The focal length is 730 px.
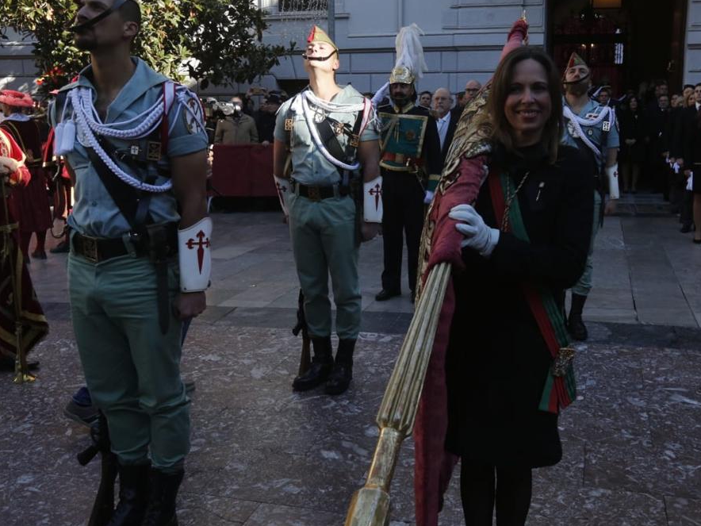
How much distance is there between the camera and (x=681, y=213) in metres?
10.3

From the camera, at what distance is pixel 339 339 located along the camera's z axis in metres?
4.70

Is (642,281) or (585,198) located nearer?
(585,198)

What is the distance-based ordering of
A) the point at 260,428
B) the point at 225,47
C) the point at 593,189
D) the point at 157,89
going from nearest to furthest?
the point at 593,189 → the point at 157,89 → the point at 260,428 → the point at 225,47

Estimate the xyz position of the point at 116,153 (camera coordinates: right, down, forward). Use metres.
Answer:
(-0.89, -0.42, 2.87)

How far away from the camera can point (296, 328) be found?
4.89m

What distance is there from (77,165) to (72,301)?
541mm

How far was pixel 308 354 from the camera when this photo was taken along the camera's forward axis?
485 cm

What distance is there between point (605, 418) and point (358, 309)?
65.5 inches

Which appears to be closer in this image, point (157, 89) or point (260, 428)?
point (157, 89)

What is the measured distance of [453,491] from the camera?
3542 mm

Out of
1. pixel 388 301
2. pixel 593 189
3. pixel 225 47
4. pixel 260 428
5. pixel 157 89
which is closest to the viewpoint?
pixel 593 189

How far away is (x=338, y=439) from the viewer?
3977mm

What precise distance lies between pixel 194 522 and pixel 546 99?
7.62ft

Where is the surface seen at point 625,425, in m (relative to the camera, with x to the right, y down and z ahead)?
(1.53, 0.91, 3.95)

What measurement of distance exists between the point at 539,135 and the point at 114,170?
1.59m

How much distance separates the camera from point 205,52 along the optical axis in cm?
1299

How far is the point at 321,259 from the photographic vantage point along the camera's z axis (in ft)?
15.4

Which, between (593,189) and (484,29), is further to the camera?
(484,29)

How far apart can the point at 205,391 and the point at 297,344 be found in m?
1.01

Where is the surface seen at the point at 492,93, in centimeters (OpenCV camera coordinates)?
(48, -57, 240)

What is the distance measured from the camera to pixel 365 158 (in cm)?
464

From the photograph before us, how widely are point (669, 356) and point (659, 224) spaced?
250 inches
